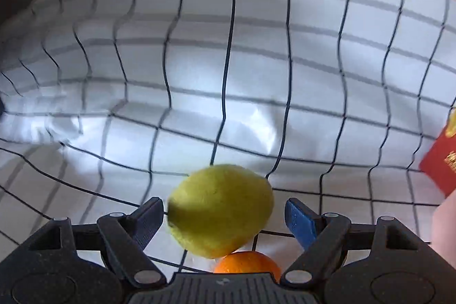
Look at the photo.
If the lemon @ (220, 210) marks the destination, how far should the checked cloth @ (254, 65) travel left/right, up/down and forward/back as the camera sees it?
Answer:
Left by 0.025 m, down by 0.094 m, back by 0.043 m
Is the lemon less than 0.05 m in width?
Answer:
No
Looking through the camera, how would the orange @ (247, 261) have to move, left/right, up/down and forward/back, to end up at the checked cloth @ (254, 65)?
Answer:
Right by 0.009 m, up by 0.124 m, forward by 0.048 m
